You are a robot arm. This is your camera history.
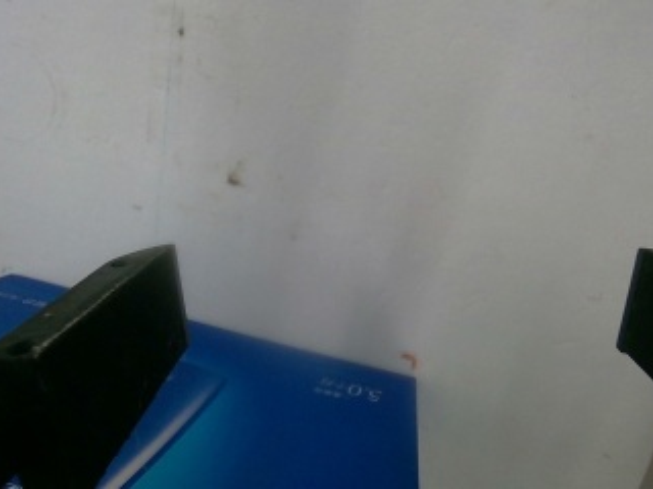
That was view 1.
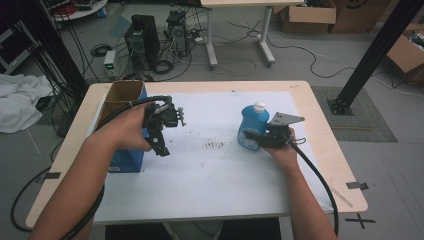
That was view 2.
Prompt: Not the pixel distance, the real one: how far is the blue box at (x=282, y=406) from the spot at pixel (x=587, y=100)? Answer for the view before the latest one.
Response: Close to 199mm.

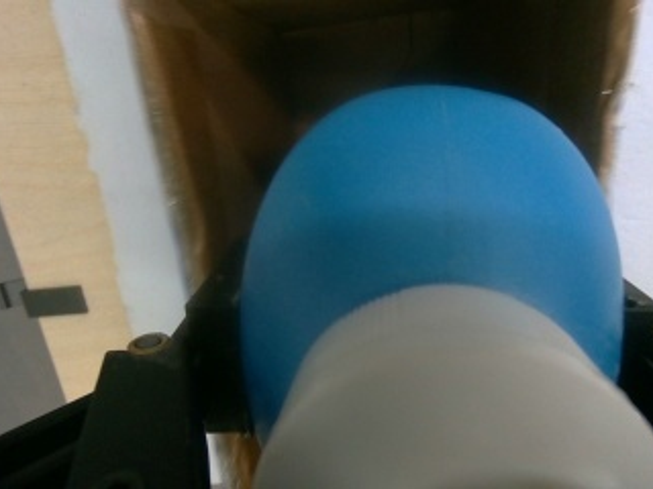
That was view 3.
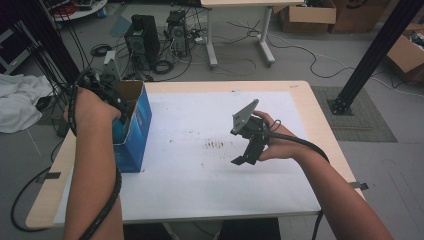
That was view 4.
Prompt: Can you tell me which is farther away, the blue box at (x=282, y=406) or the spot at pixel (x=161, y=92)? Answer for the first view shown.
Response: The spot at pixel (x=161, y=92) is further.

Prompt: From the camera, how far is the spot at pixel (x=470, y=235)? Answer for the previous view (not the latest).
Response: Looks like 75mm.

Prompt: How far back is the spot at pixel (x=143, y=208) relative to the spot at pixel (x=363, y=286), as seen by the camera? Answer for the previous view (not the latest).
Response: Looks like 209mm.

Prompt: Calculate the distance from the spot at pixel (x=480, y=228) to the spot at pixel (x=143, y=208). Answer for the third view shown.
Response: It comes to 254mm.

